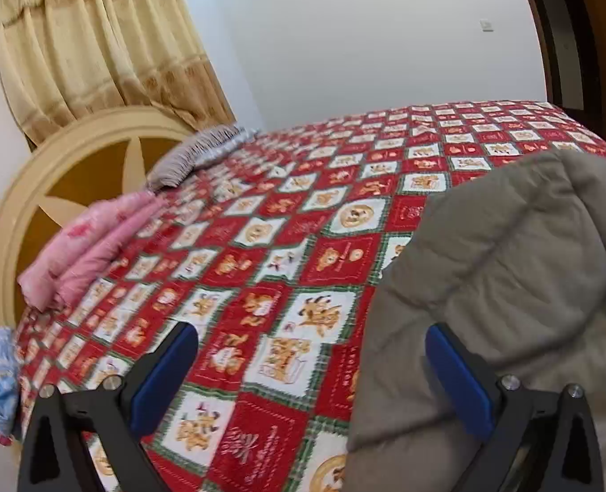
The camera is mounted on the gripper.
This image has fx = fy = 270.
### Which is the more distant of pixel (396, 39) and pixel (282, 287)?
pixel (396, 39)

### Distance of pixel (305, 105) from camera < 4.3 m?
yes

### For pixel (359, 88) and pixel (88, 366), which is farther from the camera?
pixel (359, 88)

### What depth would a depth sensor at the camera report for pixel (315, 86)? In meters, please.
1.91 m

### What's the distance to pixel (248, 83) from the camera position? In meters, please.
2.07 m

